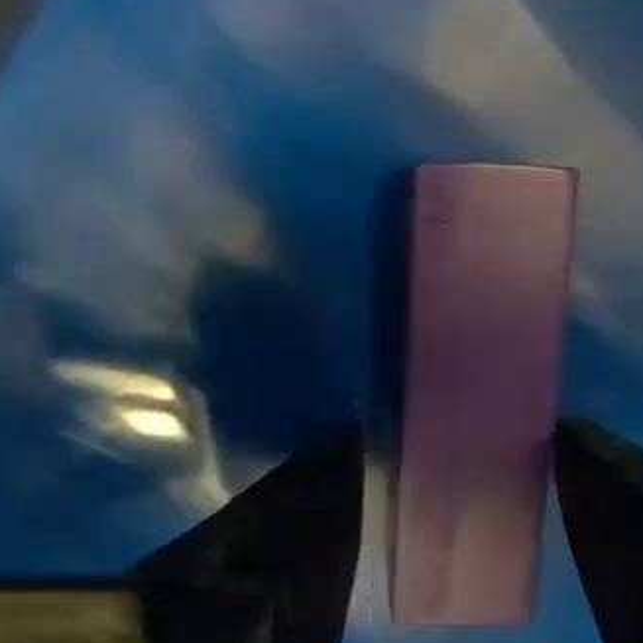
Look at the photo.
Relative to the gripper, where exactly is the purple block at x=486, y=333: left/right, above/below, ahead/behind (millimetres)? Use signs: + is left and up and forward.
[-1, 23, -7]
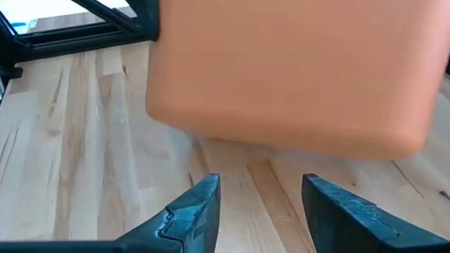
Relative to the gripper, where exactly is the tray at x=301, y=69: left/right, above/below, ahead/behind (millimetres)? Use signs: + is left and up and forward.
[-37, 32, 109]
